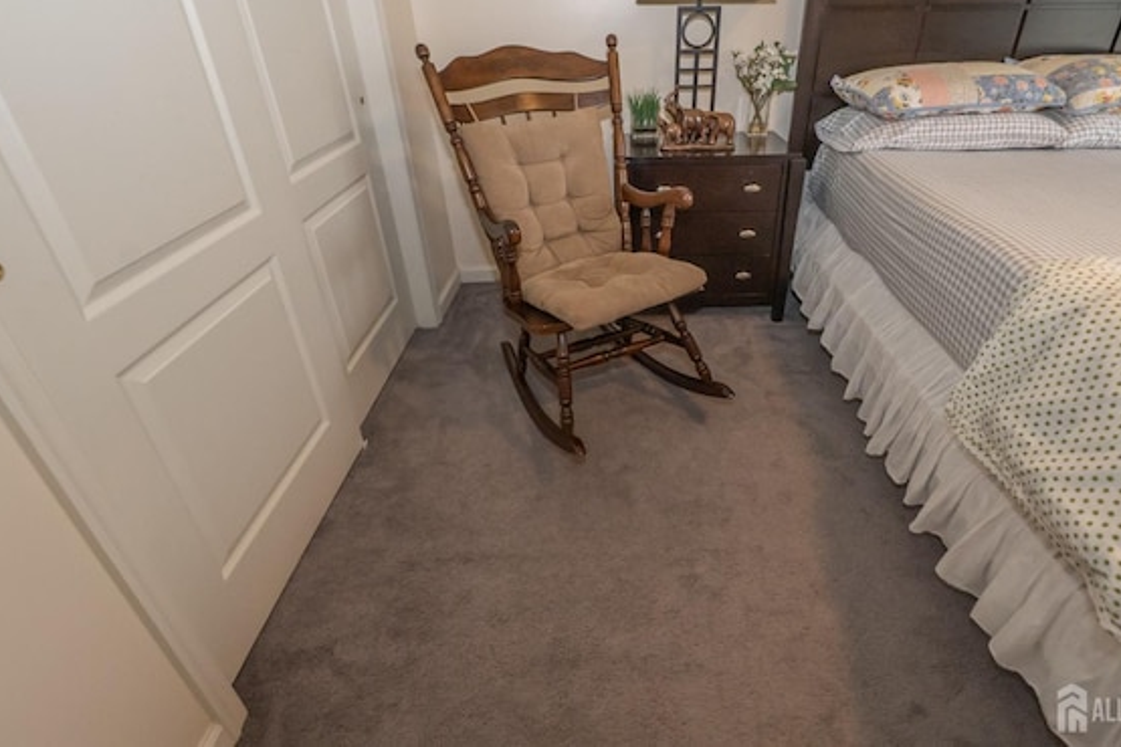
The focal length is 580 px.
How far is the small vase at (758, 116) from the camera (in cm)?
239.5
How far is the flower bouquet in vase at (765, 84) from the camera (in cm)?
227.9
